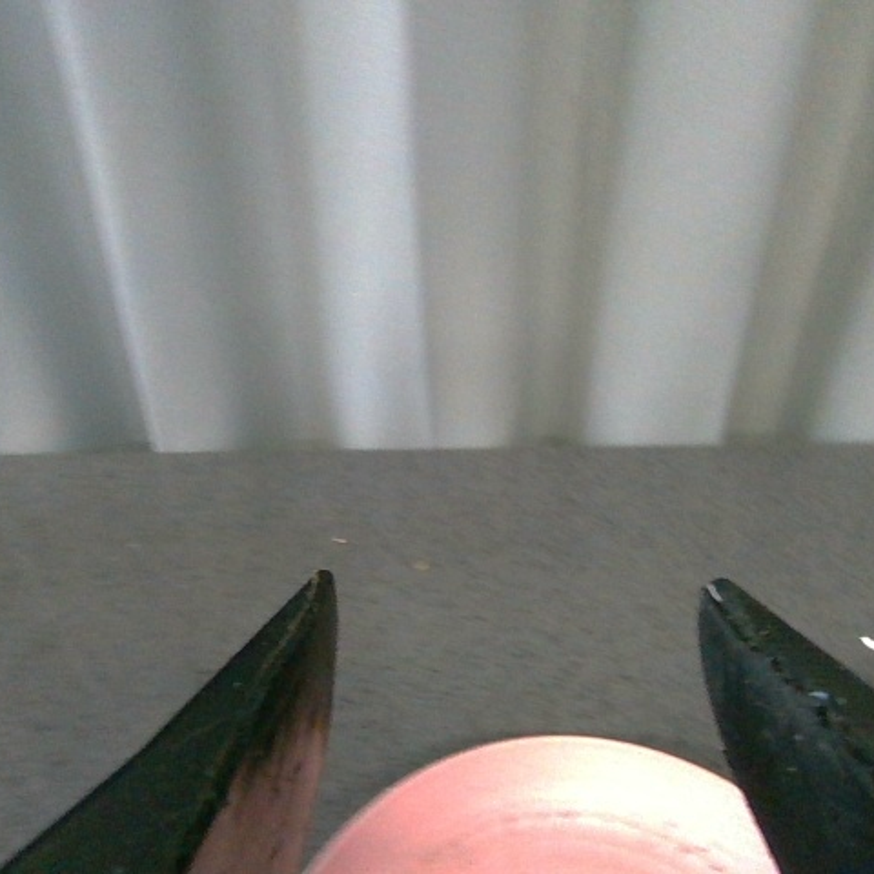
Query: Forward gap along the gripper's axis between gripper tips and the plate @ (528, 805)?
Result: 10.7 cm
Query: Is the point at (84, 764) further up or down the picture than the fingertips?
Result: Down
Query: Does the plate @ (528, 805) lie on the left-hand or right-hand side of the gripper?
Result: Right
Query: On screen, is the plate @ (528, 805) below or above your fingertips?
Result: Below
